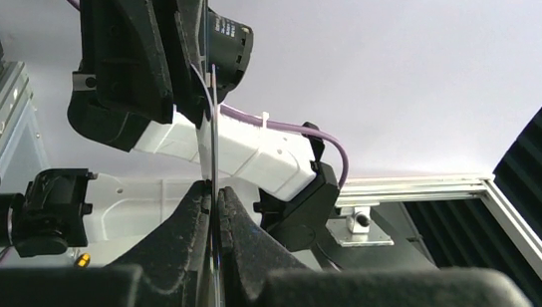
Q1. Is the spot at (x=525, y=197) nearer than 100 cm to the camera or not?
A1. no

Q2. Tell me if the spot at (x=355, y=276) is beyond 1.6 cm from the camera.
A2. yes

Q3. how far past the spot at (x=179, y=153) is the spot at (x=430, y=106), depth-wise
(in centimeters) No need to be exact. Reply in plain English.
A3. About 44 cm.

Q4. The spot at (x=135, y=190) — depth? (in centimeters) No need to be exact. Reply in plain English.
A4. Close to 48 cm.

